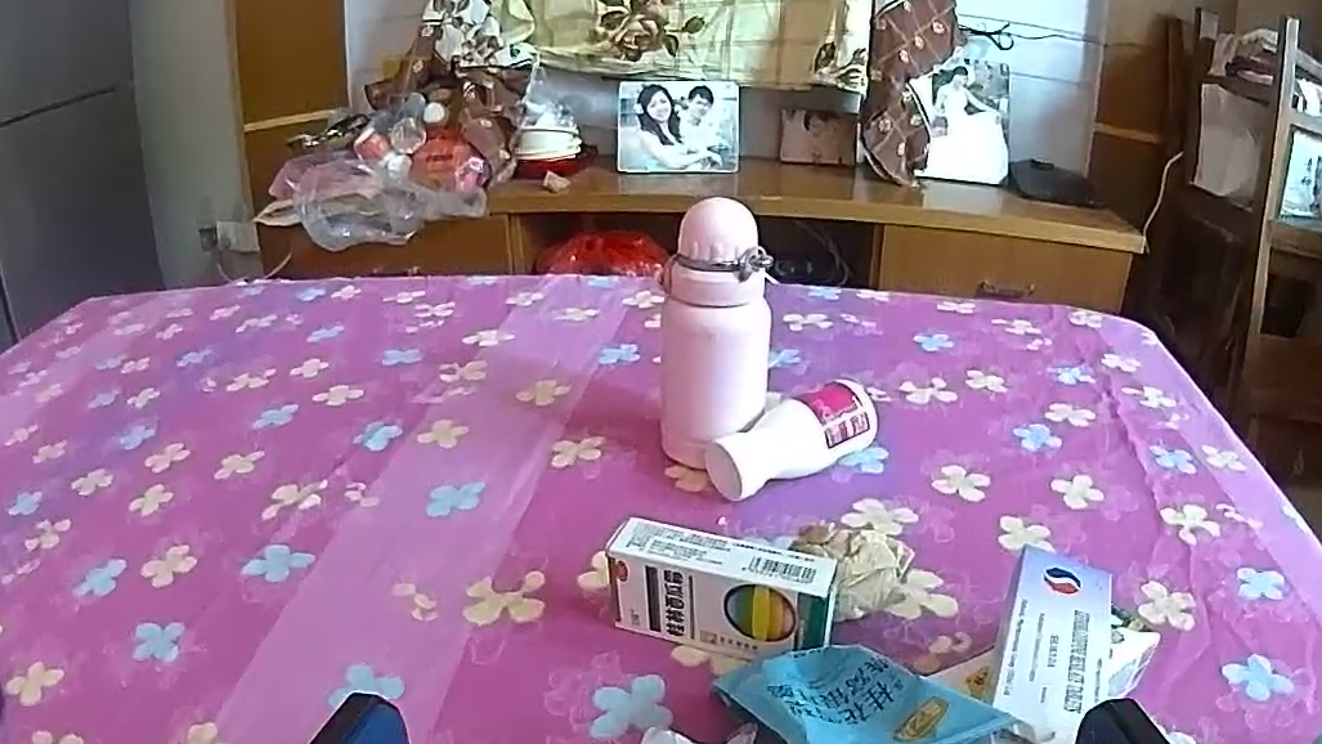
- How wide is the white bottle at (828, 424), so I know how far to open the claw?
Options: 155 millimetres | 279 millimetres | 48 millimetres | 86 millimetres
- 48 millimetres
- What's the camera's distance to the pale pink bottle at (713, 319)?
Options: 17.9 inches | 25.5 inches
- 17.9 inches
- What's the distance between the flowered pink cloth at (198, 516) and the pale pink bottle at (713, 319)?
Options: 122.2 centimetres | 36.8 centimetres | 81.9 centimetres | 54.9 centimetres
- 36.8 centimetres
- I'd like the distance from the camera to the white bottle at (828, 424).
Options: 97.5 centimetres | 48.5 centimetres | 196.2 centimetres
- 48.5 centimetres
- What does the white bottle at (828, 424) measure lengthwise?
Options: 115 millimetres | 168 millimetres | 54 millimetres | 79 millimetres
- 115 millimetres
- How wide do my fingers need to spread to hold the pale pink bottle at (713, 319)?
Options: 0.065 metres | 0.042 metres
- 0.065 metres
